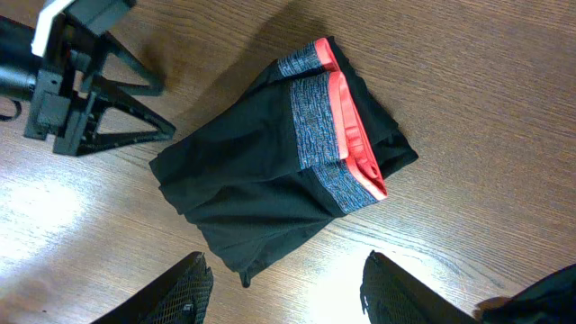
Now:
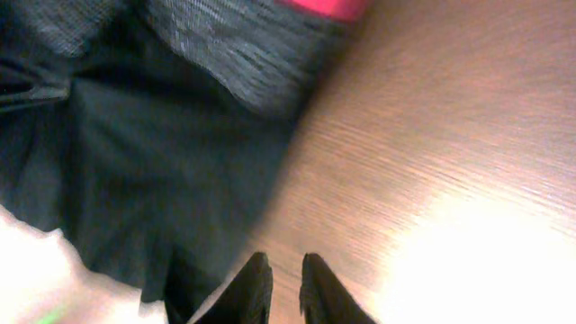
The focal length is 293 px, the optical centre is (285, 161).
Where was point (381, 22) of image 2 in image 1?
[259, 67]
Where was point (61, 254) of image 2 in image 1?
[67, 199]
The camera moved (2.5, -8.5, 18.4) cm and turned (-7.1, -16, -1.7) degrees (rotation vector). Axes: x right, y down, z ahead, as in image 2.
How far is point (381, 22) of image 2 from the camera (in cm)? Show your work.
Match in image 1: (259, 67)
Lens distortion: small
With the camera's turn undone = (259, 67) rotated by (7.1, 16, 1.7) degrees = (346, 23)
Shift in x = 346 - 381 = -35 px
Pixels from centre = 346 - 285 = 61 px
Depth = (focal length * move right - pixels from centre * move ahead) / shift = (293 * 2.5 - 61 * 18.4) / (-35) = (732.5 - 1122.4) / (-35) = -389.9 / (-35) = 11.1 cm
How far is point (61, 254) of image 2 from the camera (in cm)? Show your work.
Match in image 1: (67, 199)
Lens distortion: small
With the camera's turn undone = (67, 199) rotated by (7.1, 16, 1.7) degrees = (175, 155)
Shift in x = 175 - 61 = 114 px
Pixels from centre = 175 - 285 = -110 px
Depth = (focal length * move right - pixels from centre * move ahead) / shift = (293 * 2.5 - (-110) * 18.4) / 114 = (732.5 - (-2024)) / 114 = 2756.5 / 114 = 24.2 cm
